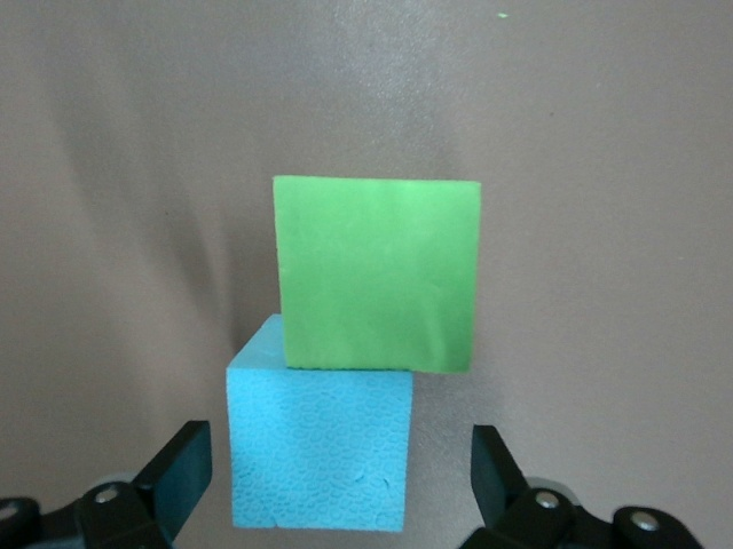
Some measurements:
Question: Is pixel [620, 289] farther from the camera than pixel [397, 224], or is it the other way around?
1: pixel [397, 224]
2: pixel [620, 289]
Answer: 2: pixel [620, 289]

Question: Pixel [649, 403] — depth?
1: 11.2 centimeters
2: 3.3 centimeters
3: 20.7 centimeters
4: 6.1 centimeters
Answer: 3: 20.7 centimeters

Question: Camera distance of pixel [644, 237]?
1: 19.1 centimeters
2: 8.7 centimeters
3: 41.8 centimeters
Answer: 1: 19.1 centimeters

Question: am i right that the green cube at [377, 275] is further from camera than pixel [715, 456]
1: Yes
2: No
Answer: 2: No

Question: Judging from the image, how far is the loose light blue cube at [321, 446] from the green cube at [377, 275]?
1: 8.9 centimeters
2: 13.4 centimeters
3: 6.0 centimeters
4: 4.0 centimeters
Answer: 3: 6.0 centimeters

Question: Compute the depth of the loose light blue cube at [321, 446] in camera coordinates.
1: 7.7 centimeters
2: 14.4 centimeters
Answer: 2: 14.4 centimeters

